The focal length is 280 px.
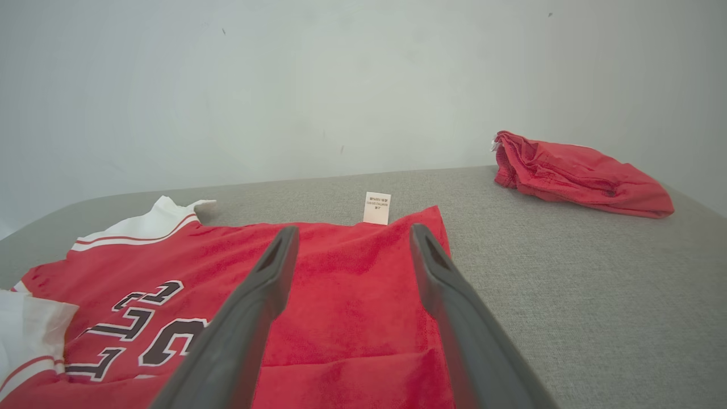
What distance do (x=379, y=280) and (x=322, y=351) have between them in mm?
70

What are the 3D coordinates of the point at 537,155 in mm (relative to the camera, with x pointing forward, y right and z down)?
(300, 187, -75)

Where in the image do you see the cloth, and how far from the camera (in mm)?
(573, 174), 300 mm

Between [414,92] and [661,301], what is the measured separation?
19.39 inches

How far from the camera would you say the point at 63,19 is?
20.45 inches

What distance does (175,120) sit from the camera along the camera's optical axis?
61.1cm

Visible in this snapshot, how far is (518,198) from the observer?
33.1 cm

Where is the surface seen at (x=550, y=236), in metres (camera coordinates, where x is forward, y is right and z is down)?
(0.265, 0.178, 0.011)

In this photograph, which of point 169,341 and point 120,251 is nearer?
point 169,341

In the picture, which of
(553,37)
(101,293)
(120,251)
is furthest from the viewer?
(553,37)

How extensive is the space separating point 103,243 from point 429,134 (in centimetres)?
55.7

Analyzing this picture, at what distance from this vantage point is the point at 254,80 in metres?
0.561

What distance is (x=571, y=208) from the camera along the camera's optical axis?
0.302 metres

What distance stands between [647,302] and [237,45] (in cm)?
69.5

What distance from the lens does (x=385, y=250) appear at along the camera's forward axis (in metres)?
0.249

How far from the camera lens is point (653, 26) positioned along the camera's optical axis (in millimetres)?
454

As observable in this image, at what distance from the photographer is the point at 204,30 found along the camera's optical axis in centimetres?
52.3

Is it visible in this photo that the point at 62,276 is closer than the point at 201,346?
No
